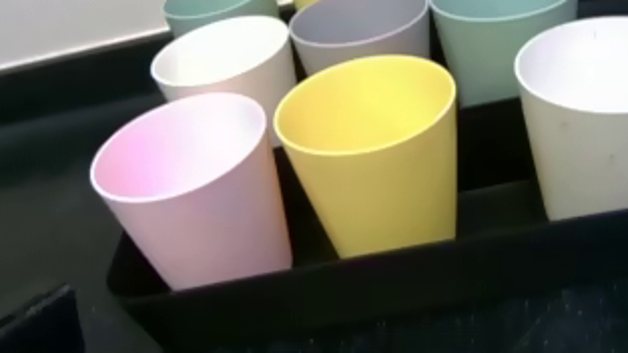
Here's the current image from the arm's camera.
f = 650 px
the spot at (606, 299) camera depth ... 26.8 centimetres
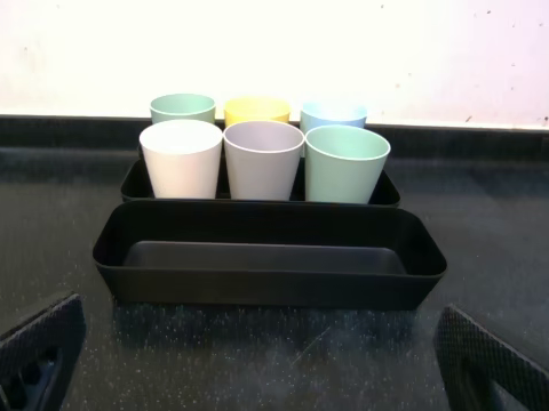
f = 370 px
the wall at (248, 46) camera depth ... 46.8 centimetres
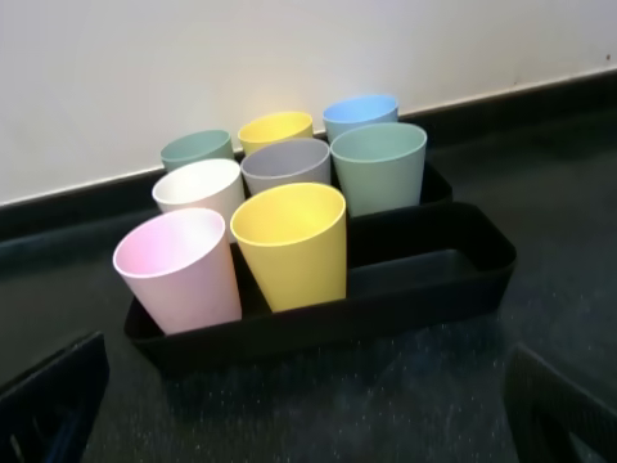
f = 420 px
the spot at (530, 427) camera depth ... 8.9 centimetres
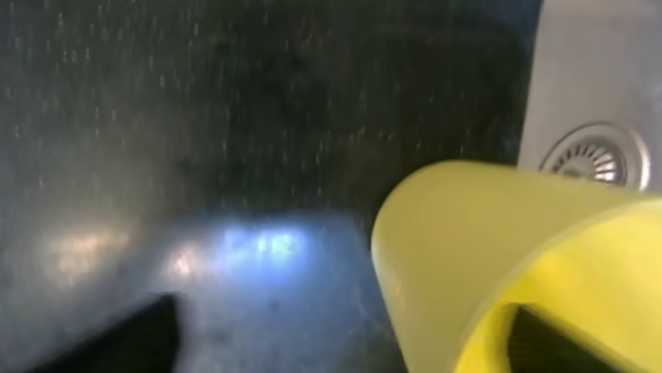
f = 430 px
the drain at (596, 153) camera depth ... 17.3 centimetres
